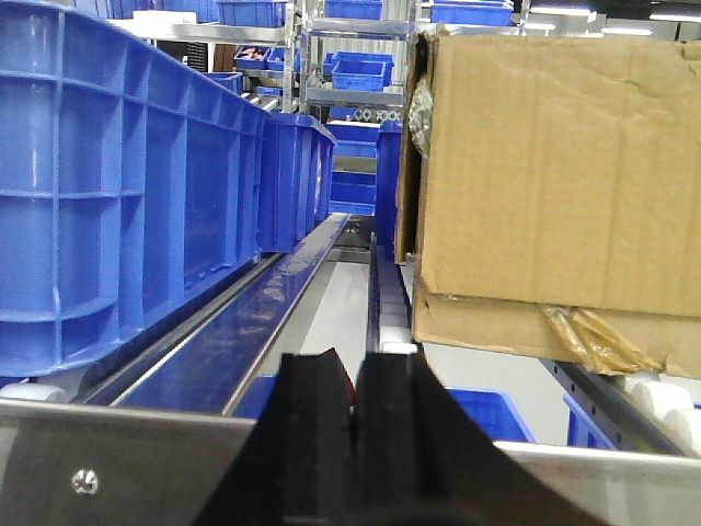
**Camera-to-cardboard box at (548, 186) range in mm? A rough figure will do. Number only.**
316

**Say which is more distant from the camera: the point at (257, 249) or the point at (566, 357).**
point at (257, 249)

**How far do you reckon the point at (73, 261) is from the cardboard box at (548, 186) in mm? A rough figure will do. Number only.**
256

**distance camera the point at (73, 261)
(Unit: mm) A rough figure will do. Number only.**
253

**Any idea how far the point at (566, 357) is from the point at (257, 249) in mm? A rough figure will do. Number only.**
388

